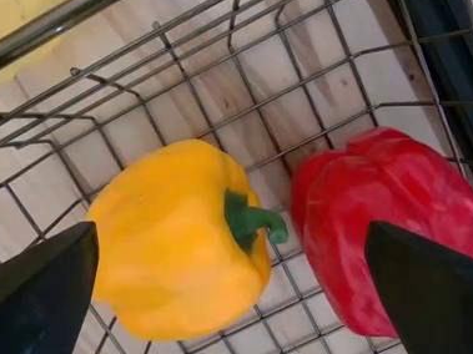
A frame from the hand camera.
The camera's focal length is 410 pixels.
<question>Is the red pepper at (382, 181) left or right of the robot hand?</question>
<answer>right</answer>
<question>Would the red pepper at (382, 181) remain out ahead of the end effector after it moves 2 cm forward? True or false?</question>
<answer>true</answer>
